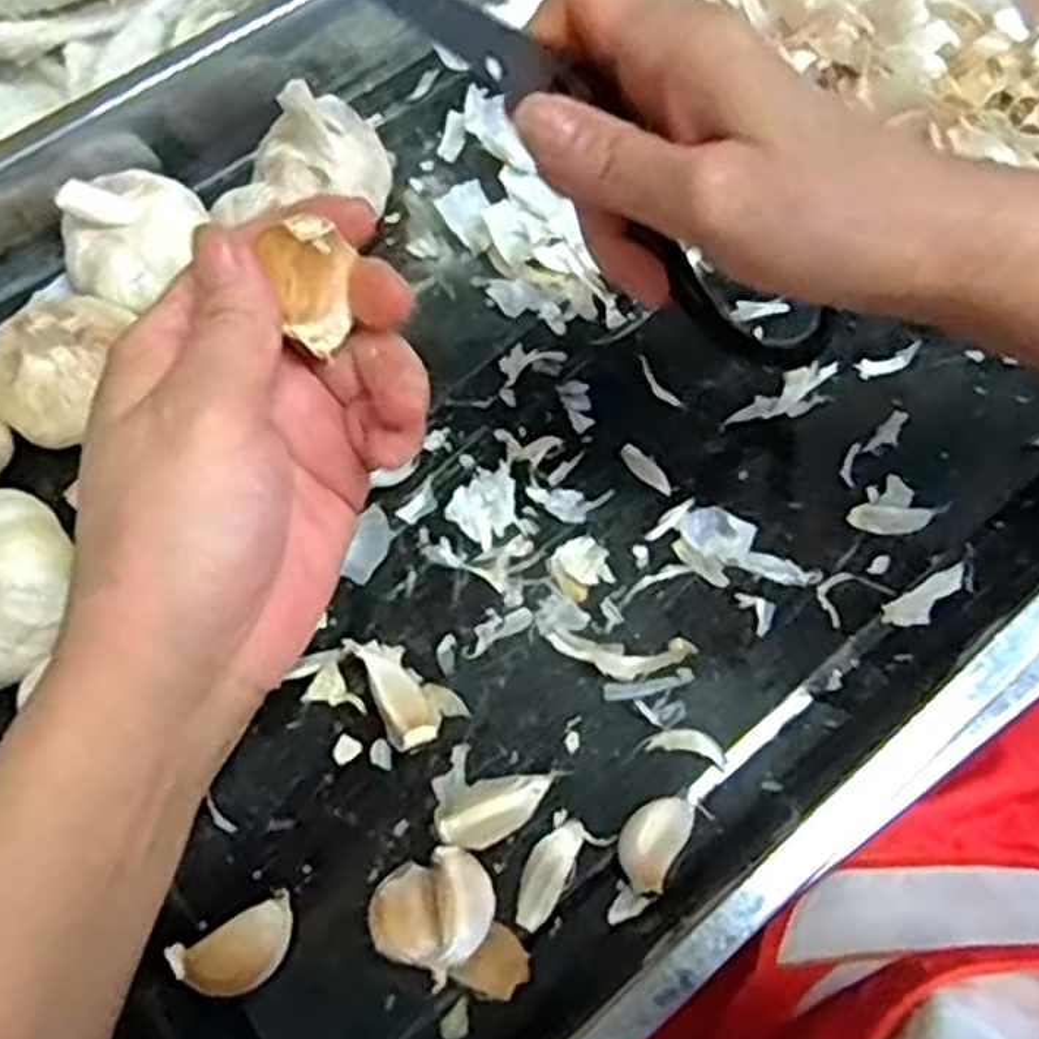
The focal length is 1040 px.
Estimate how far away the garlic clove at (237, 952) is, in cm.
31.3
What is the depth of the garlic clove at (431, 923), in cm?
31.3
